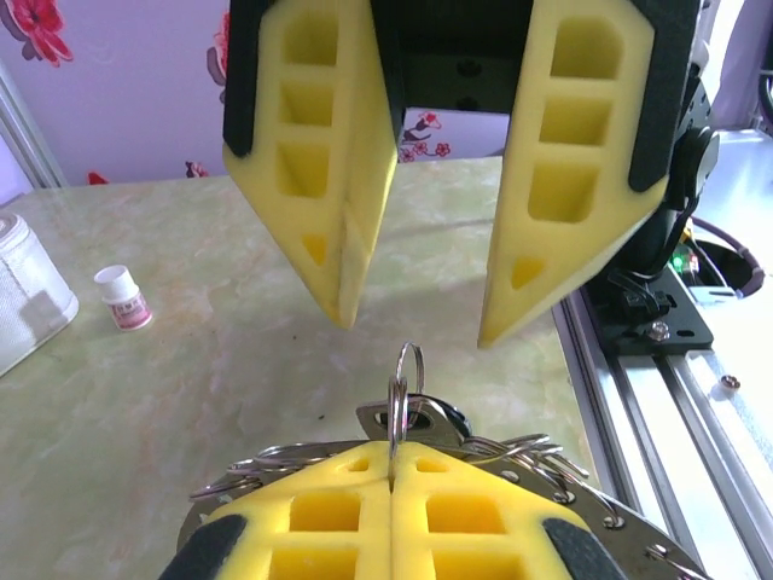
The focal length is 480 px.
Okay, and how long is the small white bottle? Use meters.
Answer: It's about 0.057 meters long.
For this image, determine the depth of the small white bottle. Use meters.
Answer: Estimated at 0.381 meters.
